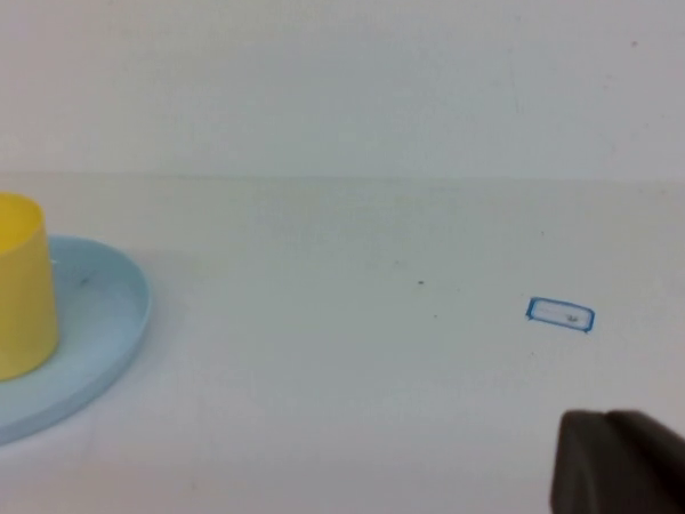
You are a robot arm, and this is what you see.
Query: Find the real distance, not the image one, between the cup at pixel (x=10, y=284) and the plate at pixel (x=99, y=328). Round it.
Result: 8 cm
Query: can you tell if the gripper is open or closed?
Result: no, only a dark part of it shows
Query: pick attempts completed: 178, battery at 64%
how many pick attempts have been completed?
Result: 178 pick attempts
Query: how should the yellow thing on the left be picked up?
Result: grip it gently by its sides
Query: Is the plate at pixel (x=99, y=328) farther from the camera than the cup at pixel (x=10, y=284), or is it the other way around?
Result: the plate
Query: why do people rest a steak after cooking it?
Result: so it keeps more of its juices
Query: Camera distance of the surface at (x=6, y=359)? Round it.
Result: 37 cm
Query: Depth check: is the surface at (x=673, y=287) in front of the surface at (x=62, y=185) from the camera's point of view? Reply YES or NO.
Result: YES
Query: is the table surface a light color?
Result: yes, it's whitish
